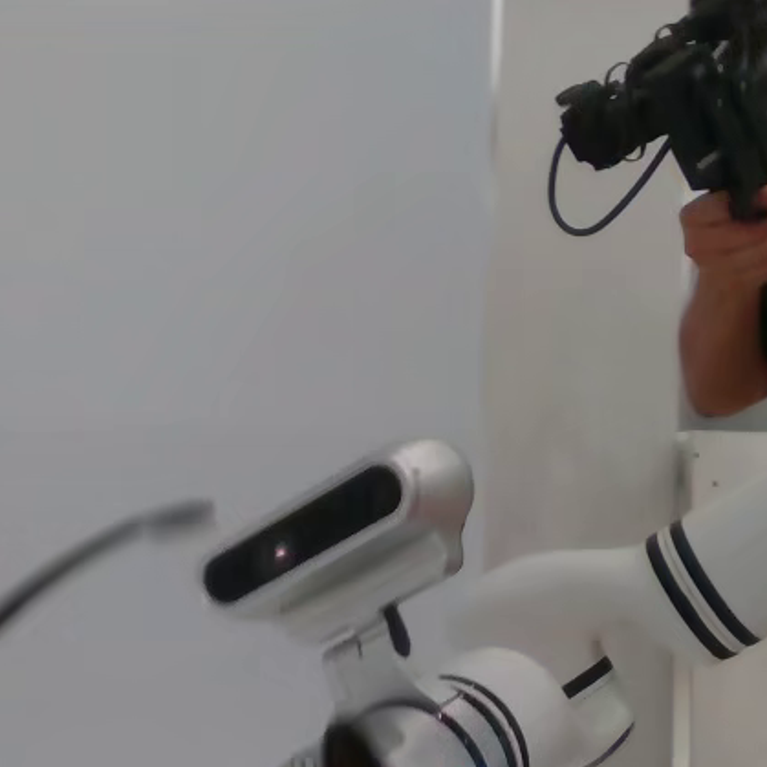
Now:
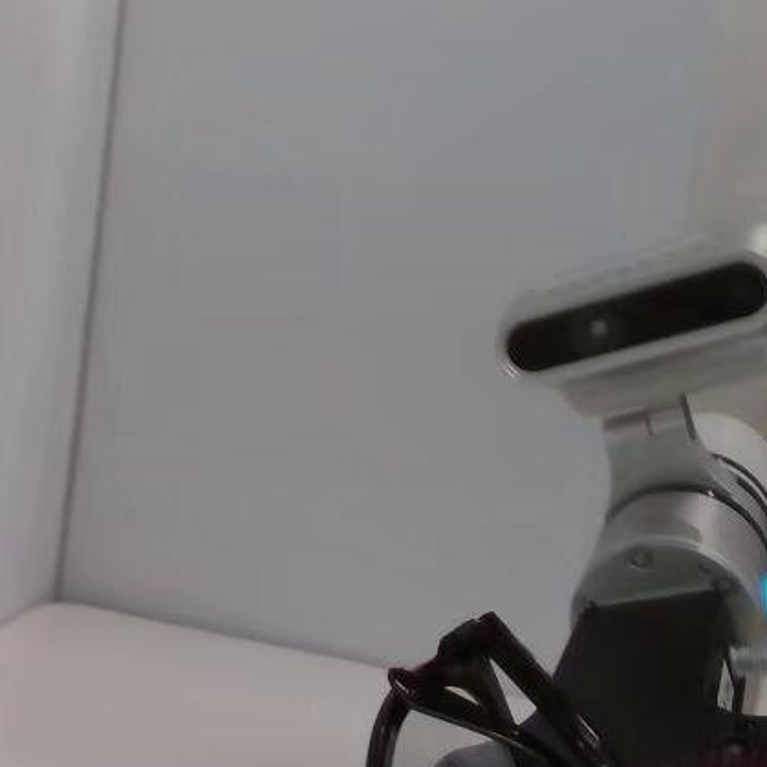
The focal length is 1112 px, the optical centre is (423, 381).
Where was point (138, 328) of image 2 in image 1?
out of view
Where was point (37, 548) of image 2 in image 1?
out of view
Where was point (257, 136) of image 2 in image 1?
[71, 395]
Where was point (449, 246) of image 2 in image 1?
[277, 478]
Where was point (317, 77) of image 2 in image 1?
[127, 331]
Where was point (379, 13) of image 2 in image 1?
[182, 265]
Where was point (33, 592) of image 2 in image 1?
out of view
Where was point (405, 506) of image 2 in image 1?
[262, 757]
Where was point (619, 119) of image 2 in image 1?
[425, 338]
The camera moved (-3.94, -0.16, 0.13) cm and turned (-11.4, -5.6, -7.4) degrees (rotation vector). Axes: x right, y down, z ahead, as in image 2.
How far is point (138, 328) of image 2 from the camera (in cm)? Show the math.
Match in image 1: out of view, so can't triangulate
Estimated depth ≈ 76.4 cm
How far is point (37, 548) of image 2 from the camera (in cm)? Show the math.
Match in image 1: out of view, so can't triangulate
Estimated depth ≈ 78.9 cm
